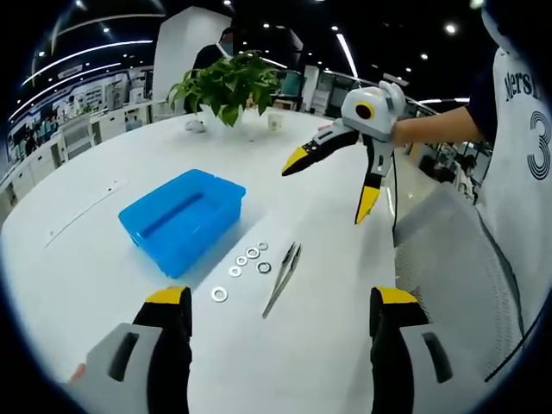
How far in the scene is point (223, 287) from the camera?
193mm

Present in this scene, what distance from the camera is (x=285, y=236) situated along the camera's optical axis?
278 mm

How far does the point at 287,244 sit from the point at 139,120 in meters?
3.78

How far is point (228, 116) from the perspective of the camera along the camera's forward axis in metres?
0.51

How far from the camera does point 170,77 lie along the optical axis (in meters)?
2.14

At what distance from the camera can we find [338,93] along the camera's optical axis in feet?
16.52

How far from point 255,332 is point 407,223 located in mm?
343

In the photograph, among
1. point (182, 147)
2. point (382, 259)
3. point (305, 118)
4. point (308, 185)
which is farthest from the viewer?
point (305, 118)

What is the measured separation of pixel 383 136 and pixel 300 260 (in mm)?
206

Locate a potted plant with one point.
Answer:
[226,84]

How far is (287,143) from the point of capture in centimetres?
65.8

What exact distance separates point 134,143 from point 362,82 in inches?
253.30

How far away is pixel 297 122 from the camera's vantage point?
1.09 m

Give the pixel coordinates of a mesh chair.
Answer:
(457, 276)

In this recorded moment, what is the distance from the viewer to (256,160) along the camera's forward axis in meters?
0.49

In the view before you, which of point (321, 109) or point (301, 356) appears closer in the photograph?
point (301, 356)

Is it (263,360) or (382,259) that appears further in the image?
(382,259)

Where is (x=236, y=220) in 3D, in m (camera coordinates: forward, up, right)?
(0.288, -0.020, -0.068)

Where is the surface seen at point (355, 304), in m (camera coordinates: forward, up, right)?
(0.195, -0.123, 0.098)

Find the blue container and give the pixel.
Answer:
[181,216]
